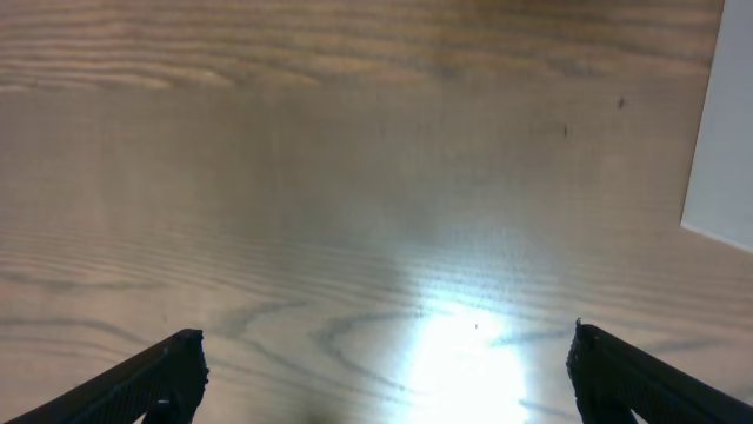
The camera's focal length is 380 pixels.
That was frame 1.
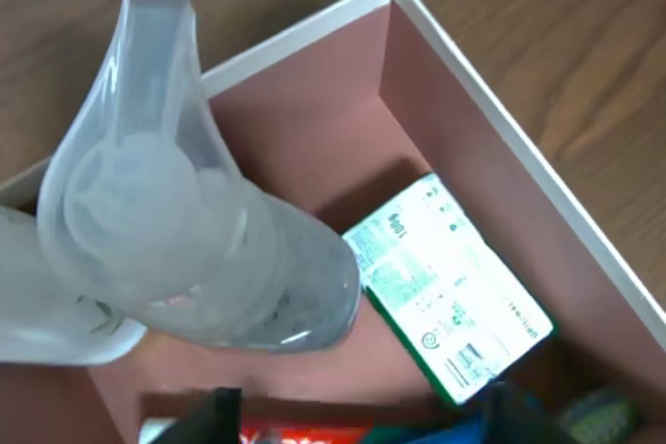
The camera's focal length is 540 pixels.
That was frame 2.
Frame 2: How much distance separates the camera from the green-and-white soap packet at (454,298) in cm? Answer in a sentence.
Measured from the camera, the green-and-white soap packet at (454,298) is 21.7cm away.
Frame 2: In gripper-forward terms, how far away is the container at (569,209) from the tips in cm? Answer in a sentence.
Projected onto the approach axis, the distance from the fingertips to the container at (569,209) comes to 8.2cm.
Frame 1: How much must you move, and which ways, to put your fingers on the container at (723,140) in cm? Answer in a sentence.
I can touch the container at (723,140) with my fingertips by moving 21.7cm right, 0.8cm up and 16.3cm forward.
